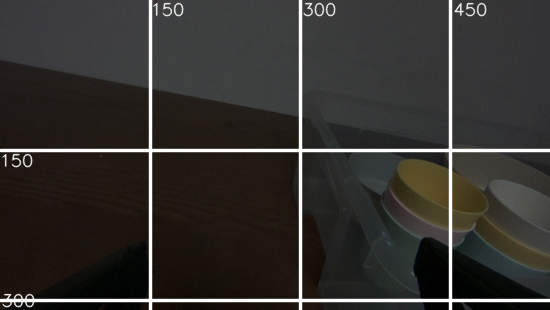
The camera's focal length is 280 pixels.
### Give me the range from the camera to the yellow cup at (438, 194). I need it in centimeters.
Approx. 24.5 centimeters

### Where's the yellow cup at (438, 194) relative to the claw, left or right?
Right

